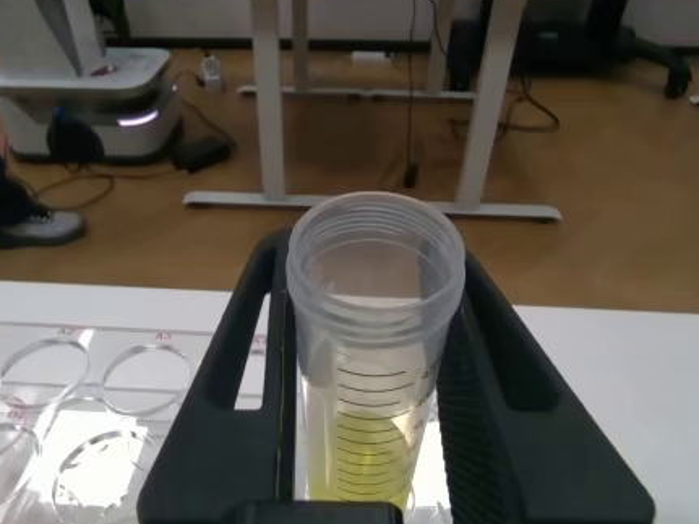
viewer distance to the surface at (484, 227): 1639 millimeters.
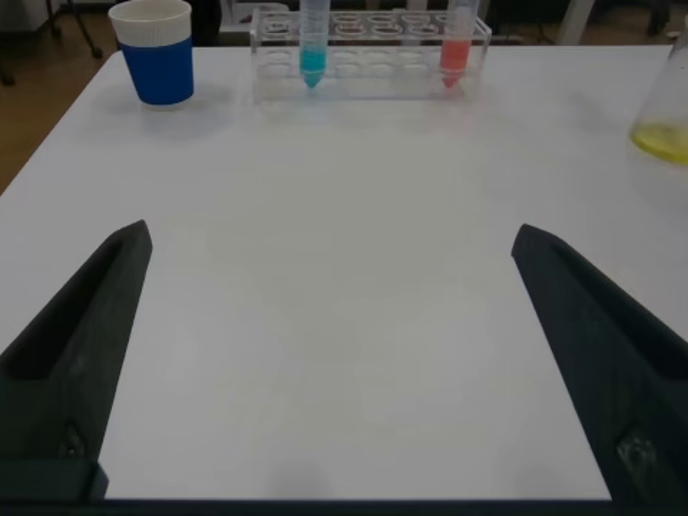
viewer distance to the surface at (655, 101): 429 millimeters.
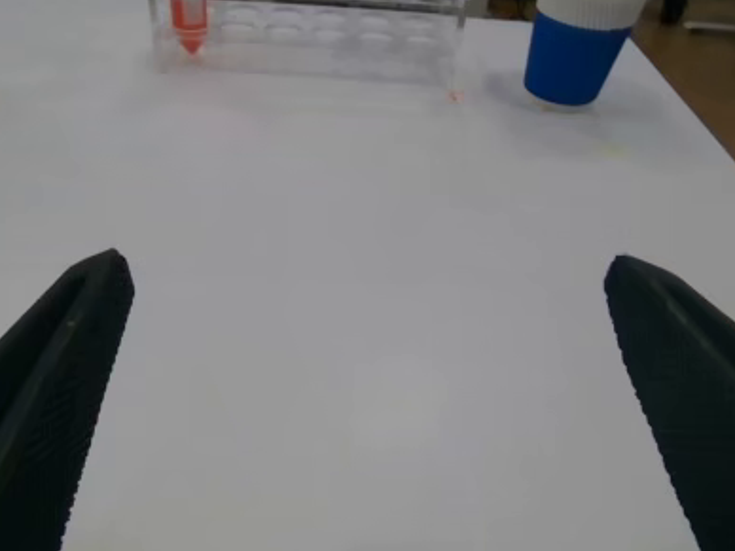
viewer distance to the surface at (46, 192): 367 millimeters.
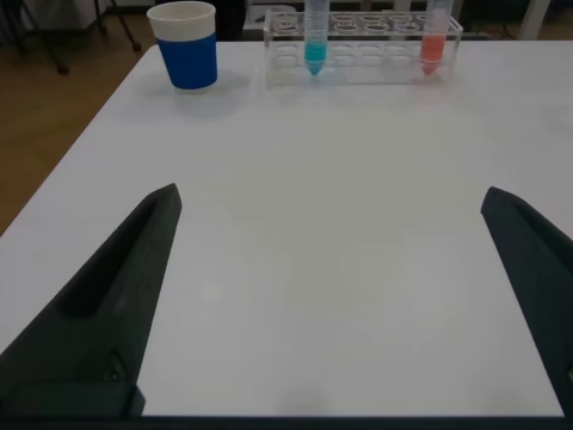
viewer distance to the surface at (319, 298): 267 millimeters.
